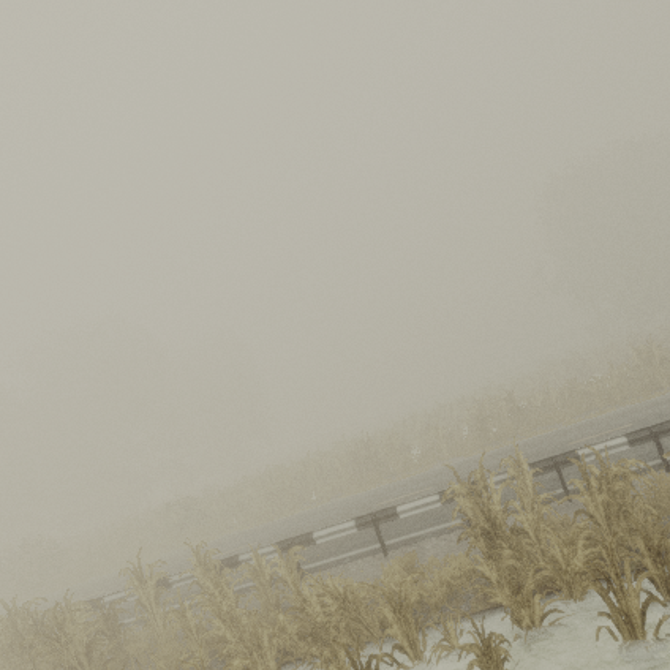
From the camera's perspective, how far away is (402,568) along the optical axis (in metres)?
8.93

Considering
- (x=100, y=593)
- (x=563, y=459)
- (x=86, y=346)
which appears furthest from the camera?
(x=86, y=346)

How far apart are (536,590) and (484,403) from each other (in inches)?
569

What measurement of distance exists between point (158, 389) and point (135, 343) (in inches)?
249

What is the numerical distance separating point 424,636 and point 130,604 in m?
10.6

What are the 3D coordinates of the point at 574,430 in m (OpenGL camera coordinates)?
(7.62, -3.10, -15.33)

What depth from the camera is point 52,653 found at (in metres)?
8.57

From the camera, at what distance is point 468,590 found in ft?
25.1

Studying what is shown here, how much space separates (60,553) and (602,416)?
26.0 metres

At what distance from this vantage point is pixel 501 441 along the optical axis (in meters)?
19.5

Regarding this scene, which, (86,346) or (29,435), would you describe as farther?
(86,346)

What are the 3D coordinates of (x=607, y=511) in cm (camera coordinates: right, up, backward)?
(372, -242, -645)

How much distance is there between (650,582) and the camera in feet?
21.3

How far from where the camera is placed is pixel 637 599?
207 inches

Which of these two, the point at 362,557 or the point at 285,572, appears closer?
the point at 285,572

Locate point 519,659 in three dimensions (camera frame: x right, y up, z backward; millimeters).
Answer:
(2558, -4532, -6479)

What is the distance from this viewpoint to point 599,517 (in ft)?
22.4

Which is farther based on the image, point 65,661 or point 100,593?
point 100,593

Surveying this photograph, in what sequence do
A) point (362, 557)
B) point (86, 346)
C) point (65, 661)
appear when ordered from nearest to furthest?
point (65, 661)
point (362, 557)
point (86, 346)

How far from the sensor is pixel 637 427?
12.7 metres
